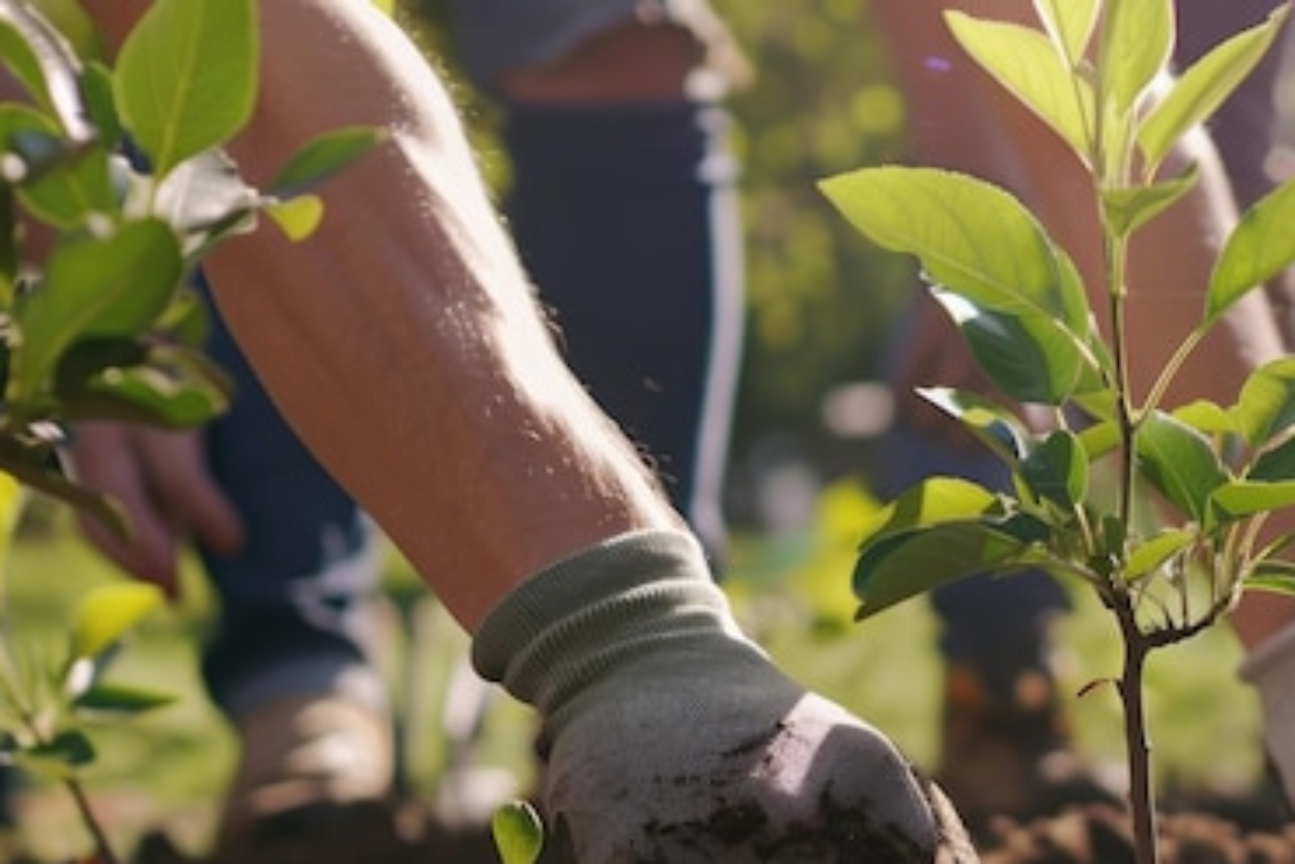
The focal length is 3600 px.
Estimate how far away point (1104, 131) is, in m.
1.149
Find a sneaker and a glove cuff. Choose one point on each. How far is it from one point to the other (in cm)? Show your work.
Sneaker: at (1013, 750), depth ~ 224.9 cm
Glove cuff: at (600, 613), depth ~ 122.9 cm
Difference in the image plane ~ 15.3 cm
Depth difference = 224.9 - 122.9 = 102.0 cm
Straight-line distance = sqrt(difference in the image plane**2 + depth difference**2) = sqrt(15.3**2 + 102.0**2) = 103.1 cm
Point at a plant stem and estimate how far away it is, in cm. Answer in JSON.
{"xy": [1142, 830], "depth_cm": 118.1}
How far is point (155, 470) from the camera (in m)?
2.007
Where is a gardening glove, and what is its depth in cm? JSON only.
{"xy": [747, 813], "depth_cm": 115.8}
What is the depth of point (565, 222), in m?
2.181
